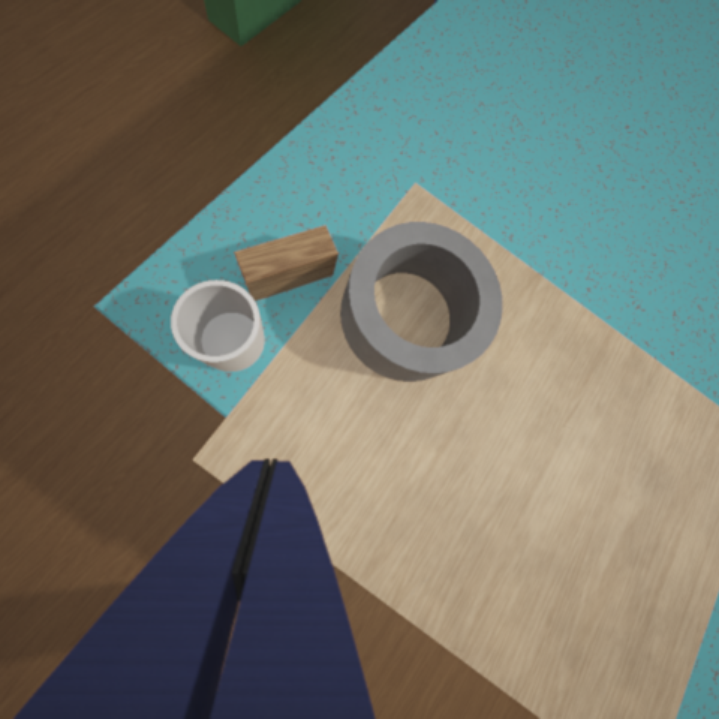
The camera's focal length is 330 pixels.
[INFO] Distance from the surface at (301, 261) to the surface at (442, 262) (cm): 10.7 centimetres
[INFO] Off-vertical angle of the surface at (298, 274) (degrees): 1 degree
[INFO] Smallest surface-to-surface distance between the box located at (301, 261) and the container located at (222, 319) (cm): 0.8 centimetres
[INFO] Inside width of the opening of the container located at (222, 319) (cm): 4.6 centimetres
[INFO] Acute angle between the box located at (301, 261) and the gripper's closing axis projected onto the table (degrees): 23 degrees
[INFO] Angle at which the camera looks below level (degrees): 75 degrees
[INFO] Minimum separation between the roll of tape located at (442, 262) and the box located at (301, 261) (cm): 1.4 centimetres
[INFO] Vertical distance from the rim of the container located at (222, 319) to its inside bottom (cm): 4.8 centimetres
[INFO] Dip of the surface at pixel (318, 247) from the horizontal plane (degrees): 0 degrees
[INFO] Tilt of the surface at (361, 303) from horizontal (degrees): 0 degrees
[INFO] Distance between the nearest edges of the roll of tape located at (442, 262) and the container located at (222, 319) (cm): 5.9 centimetres
